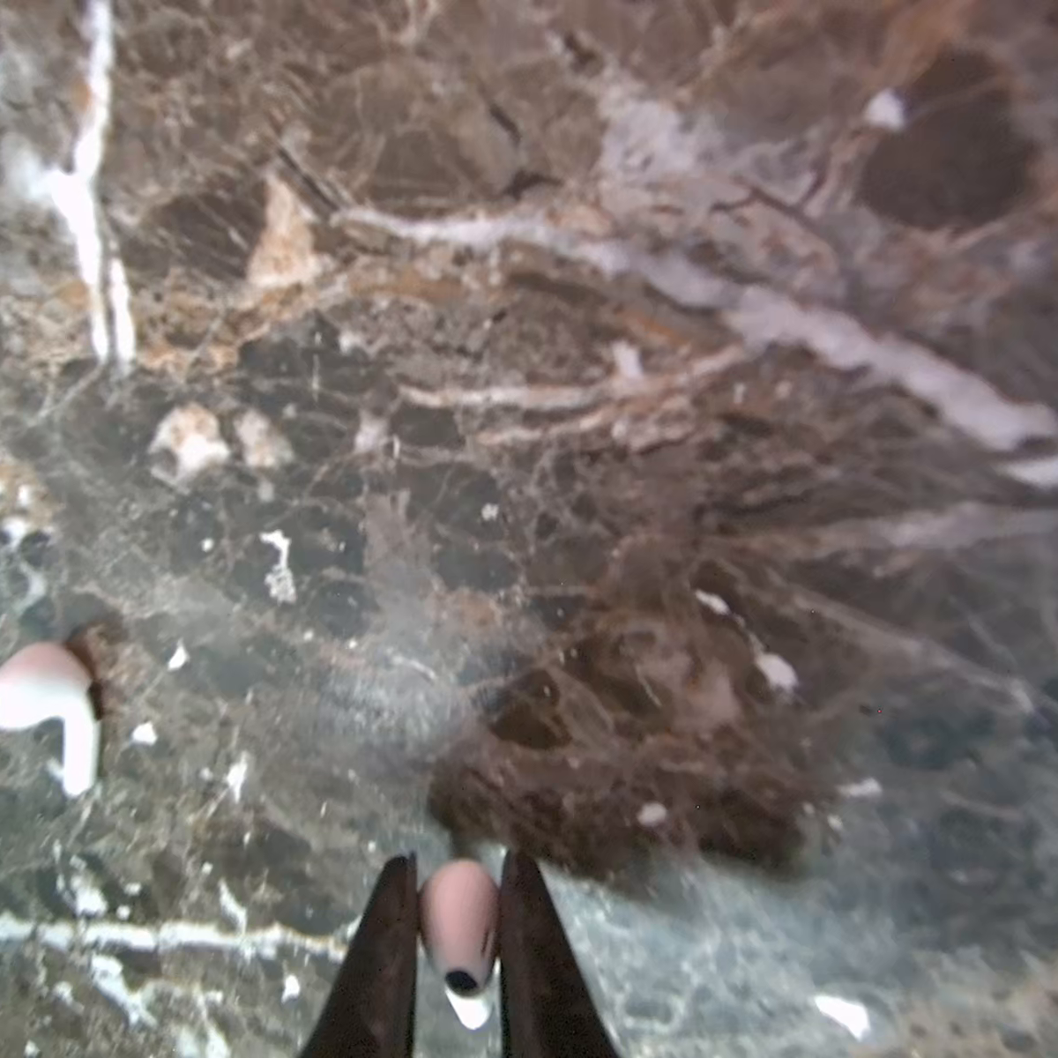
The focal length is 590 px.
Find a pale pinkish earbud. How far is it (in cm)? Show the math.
Position in the image: (40, 685)
Endpoints: (3, 664), (99, 750)
Size in the image = sqrt((99 - 3)**2 + (750 - 664)**2) = 129 px
True size ~ 2.5 cm
Distance from the camera = focal length * true size / size in the image = 590 * 2.5 / 129 = 11.4 cm
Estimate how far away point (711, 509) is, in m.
0.082
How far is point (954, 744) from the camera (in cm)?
8.0
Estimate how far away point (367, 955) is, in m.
0.070
